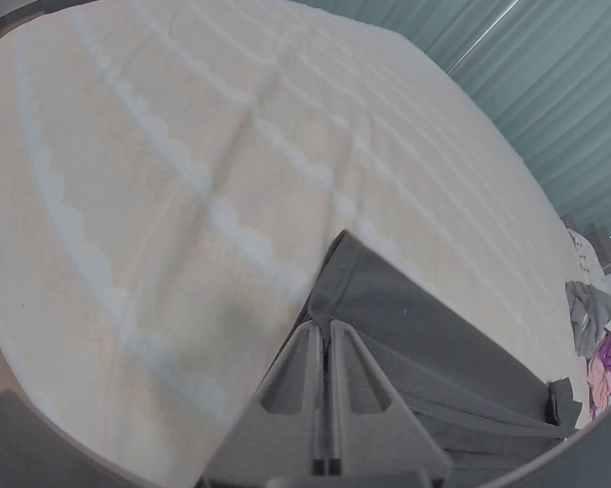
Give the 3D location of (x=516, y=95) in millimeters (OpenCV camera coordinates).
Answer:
(1211, -816, 797)

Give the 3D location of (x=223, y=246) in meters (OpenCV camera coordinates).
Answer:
(-0.045, 0.002, 0.123)

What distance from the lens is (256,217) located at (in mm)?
142

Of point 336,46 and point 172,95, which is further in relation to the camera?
point 336,46

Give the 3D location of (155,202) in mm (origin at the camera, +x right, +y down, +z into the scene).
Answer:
(-83, -20, 112)

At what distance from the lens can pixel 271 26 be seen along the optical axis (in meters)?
0.25

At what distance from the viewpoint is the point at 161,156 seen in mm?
121

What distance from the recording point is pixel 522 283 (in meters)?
0.27

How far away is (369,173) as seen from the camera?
20.3 centimetres

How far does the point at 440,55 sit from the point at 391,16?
0.41m

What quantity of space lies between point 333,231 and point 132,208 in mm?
127

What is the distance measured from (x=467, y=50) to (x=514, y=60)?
29.1 centimetres

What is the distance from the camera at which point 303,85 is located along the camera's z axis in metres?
0.22

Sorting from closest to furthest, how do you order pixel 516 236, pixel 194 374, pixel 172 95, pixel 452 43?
pixel 194 374 < pixel 172 95 < pixel 516 236 < pixel 452 43

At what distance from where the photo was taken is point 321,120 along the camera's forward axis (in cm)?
20.3

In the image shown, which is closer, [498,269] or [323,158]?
[323,158]

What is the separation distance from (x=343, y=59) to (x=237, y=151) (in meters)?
0.30

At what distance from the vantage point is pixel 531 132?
863 mm

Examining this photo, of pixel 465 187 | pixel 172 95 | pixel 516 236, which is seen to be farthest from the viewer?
pixel 516 236

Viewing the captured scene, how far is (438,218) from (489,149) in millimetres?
514

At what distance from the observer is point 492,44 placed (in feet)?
2.29

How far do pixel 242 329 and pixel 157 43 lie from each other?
26.5 centimetres

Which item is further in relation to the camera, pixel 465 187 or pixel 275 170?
pixel 465 187
